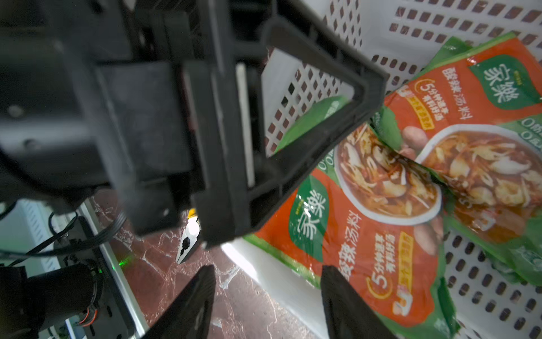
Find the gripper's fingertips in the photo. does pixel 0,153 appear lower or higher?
higher
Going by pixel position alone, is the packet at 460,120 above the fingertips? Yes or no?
yes
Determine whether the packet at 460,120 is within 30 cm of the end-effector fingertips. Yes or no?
yes
